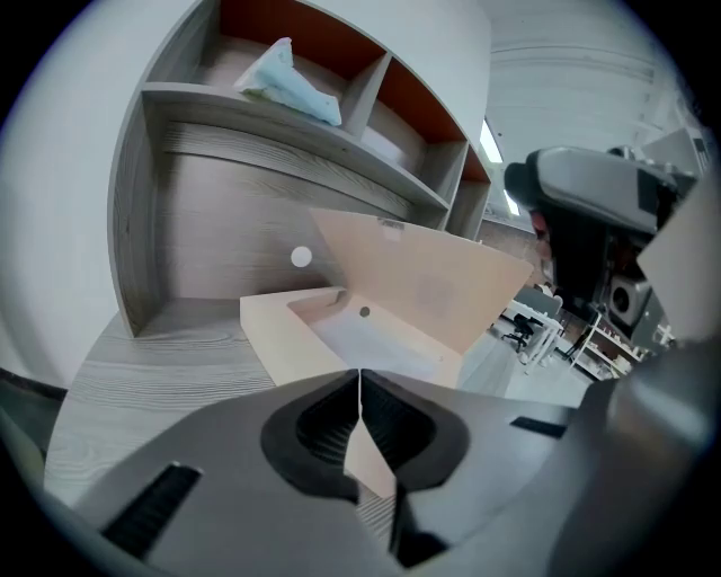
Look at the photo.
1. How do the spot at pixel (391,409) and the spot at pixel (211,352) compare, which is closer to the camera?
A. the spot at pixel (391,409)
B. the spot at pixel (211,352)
A. the spot at pixel (391,409)
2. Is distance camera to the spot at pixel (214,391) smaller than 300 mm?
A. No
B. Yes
B. Yes
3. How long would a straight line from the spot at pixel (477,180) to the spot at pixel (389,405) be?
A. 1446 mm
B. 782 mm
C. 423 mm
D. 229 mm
B. 782 mm
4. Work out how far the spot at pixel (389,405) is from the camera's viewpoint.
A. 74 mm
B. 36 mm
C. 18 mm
A. 74 mm
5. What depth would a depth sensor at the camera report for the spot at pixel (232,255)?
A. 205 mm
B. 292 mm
B. 292 mm
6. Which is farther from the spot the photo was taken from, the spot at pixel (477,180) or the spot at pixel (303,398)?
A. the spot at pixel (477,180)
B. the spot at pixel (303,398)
A. the spot at pixel (477,180)
